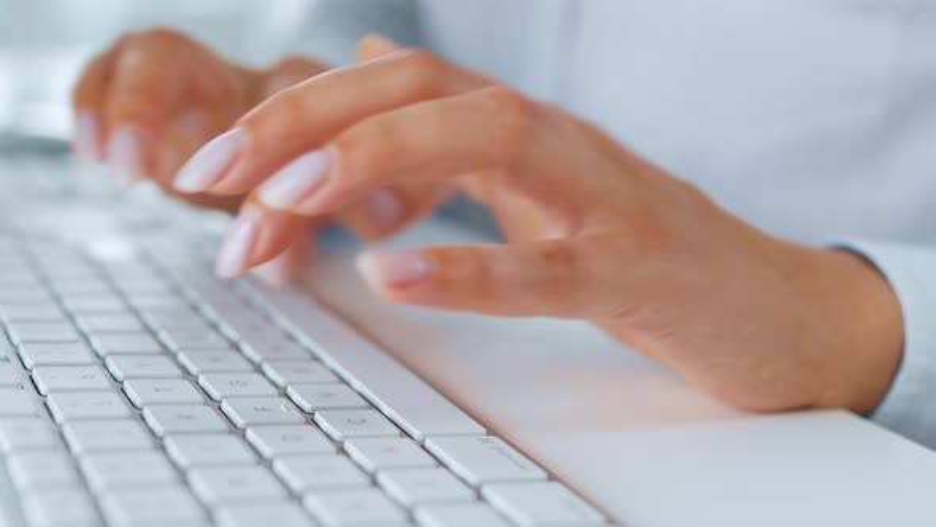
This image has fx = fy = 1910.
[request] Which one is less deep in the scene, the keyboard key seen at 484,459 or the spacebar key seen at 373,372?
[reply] The keyboard key
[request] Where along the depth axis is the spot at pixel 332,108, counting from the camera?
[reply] 34.9 cm
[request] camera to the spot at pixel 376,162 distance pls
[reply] 33.1 cm
